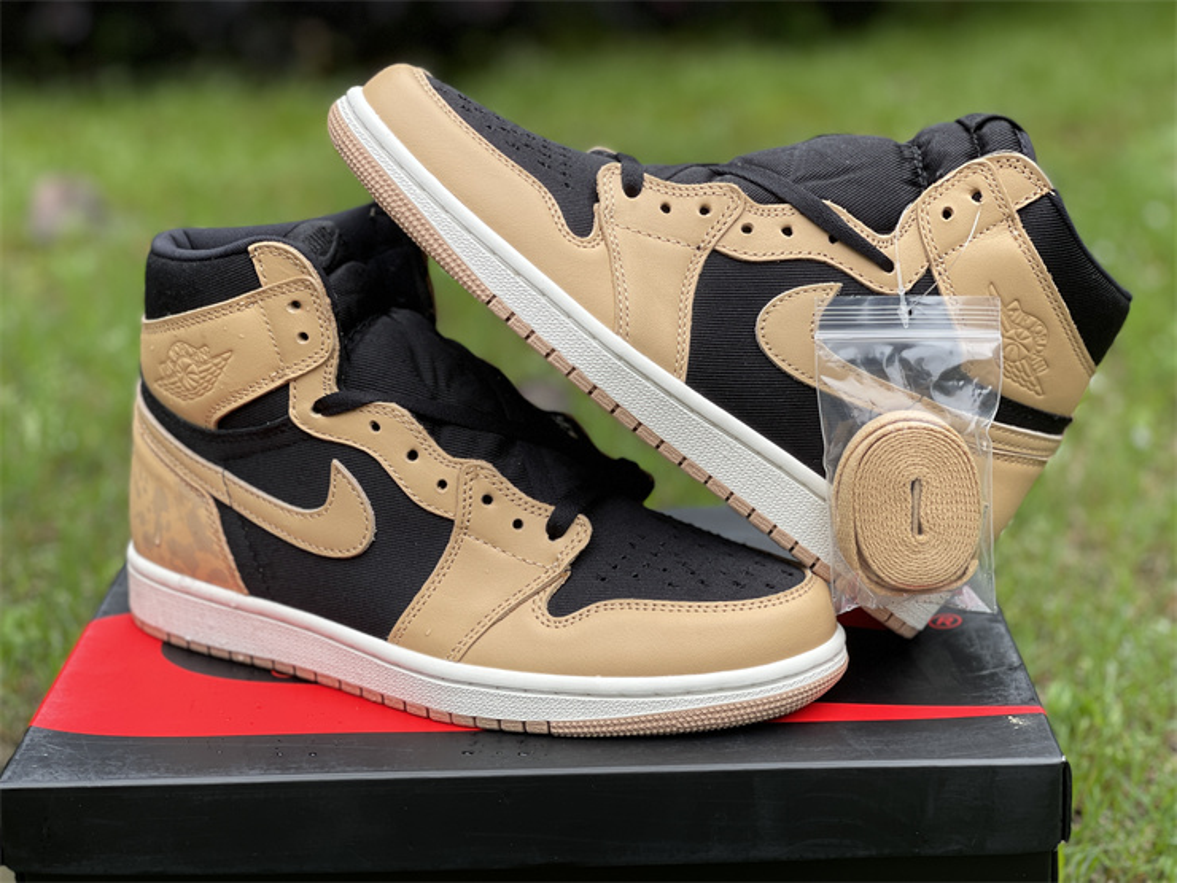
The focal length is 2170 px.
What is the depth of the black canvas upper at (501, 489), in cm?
78.2
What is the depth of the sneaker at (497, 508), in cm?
78.3
